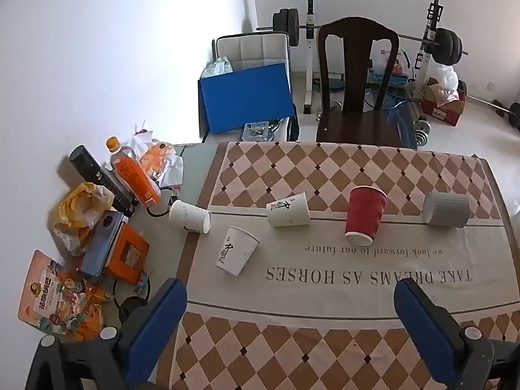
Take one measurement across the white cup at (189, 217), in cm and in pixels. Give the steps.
Actual size ≈ 6.1 cm
Edge pixels: (186, 230), (194, 205)
Size in the image = √((194 − 186)² + (230 − 205)²) = 26 px
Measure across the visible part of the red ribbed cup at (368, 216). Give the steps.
Actual size ≈ 7.6 cm
Edge pixels: (347, 213), (381, 218)
Size in the image = √((381 − 347)² + (218 − 213)²) = 34 px
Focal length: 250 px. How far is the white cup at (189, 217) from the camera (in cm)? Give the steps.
Depth = focal length × actual size / size in the image = 250 × 6.1 / 26 = 58.7 cm
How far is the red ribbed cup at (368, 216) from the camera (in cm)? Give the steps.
Depth = focal length × actual size / size in the image = 250 × 7.6 / 34 = 55.9 cm
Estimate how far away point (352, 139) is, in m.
1.236
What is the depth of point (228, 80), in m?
1.117
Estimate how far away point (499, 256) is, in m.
0.494
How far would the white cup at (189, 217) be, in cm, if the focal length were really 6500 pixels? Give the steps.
Depth = focal length × actual size / size in the image = 6500 × 6.1 / 26 = 1525.0 cm
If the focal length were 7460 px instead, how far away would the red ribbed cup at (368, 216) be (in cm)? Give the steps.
Depth = focal length × actual size / size in the image = 7460 × 7.6 / 34 = 1667.5 cm
